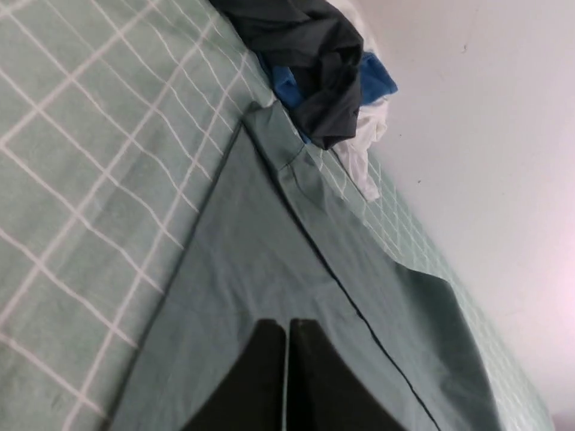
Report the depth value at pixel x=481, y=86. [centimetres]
The depth is 74.3 cm.
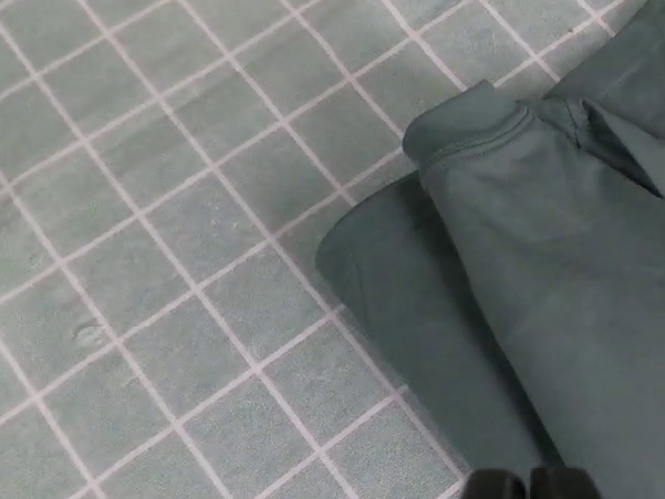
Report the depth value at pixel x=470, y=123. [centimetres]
The depth is 42.0 cm.
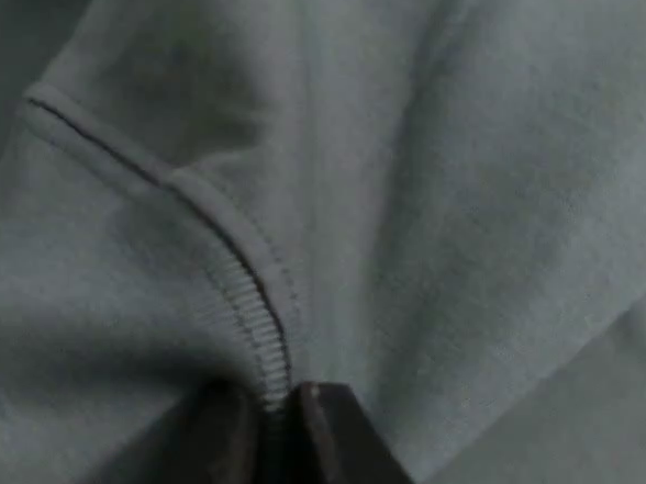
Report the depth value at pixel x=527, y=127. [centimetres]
The depth is 18.2 cm.
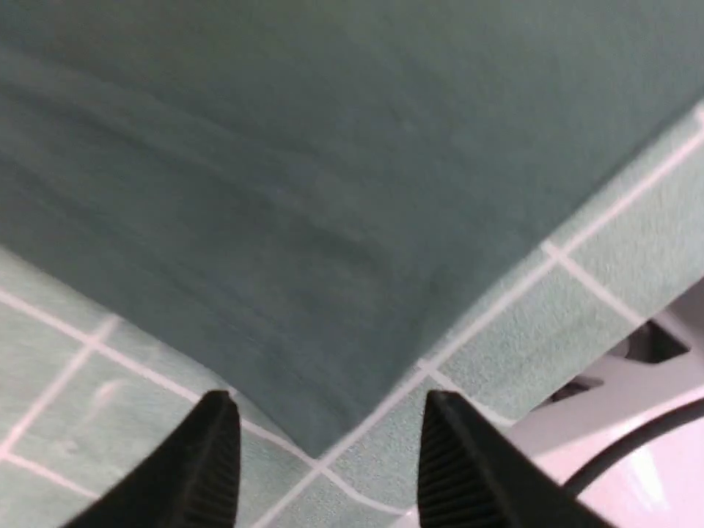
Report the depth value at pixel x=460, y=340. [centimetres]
The depth is 18.9 cm.
